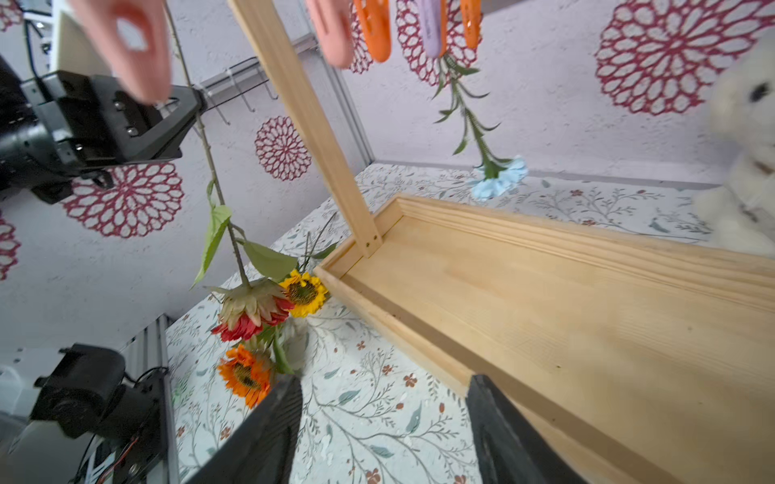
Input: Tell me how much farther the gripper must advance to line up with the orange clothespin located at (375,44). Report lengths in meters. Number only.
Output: 0.147
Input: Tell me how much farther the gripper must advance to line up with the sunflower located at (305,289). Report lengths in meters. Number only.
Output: 0.336
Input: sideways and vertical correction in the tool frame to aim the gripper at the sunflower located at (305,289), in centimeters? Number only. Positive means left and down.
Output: [14.7, 21.1]
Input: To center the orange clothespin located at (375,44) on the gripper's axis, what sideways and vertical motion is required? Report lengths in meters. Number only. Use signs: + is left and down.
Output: [0.008, -0.114]
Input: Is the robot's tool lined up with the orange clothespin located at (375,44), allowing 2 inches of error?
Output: nope
